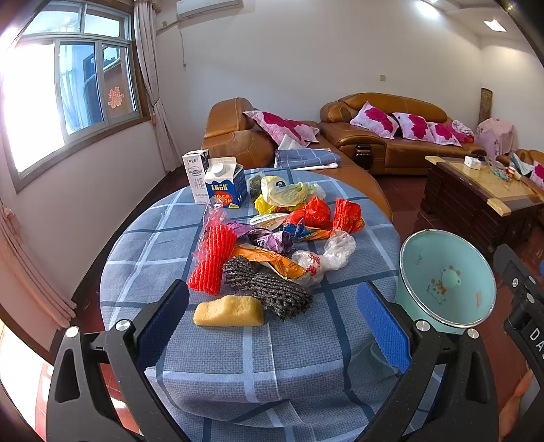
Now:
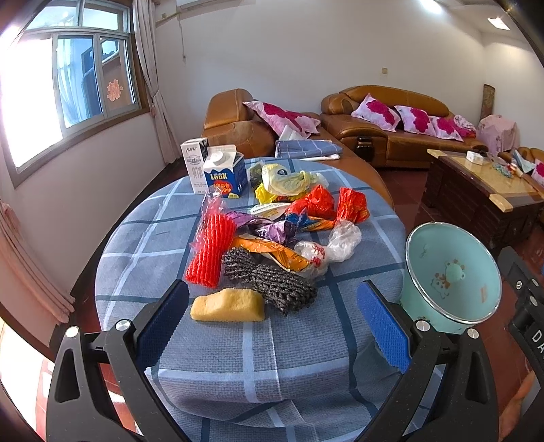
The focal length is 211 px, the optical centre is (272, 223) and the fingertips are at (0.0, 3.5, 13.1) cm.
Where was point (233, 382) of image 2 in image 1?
[234, 383]
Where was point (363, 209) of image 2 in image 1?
[358, 219]
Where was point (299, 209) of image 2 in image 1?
[296, 220]
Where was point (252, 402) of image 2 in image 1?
[252, 402]
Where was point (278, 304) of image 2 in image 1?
[276, 310]
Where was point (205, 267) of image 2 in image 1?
[207, 275]
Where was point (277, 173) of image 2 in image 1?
[276, 185]
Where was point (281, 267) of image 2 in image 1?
[278, 275]
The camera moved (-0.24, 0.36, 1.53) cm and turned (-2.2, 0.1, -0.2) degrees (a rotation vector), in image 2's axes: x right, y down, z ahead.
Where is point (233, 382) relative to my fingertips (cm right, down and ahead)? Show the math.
In image 1: (234, 383)
Lens distortion: too large to triangulate
Estimated depth ≈ 15.5 cm
Right of the camera ≈ -3.6 cm
Down from the camera ≈ 15.0 cm
From the fingertips = (right, down, depth) - fingertips = (-3.6, 15.0, 15.5) - (0.0, 3.5, 13.1) = (-3.6, 11.5, 2.4) cm
Is that point where the fingertips would close? no
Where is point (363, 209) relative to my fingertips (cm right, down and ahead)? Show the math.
In image 1: (358, 219)
Lens distortion: small
Without the rotation = (358, 219) rotated by (2.2, -0.1, 0.2) degrees = (358, 211)
Parallax in x = 358 - 363 = -5 px, too small to triangulate
Estimated depth ≈ 31.0 cm
Right of the camera ≈ 14.4 cm
Down from the camera ≈ -2.3 cm
From the fingertips = (right, down, depth) - fingertips = (14.4, -2.3, 31.0) - (0.0, 3.5, 13.1) = (14.4, -5.8, 17.9) cm
Is that point where the fingertips would close? no
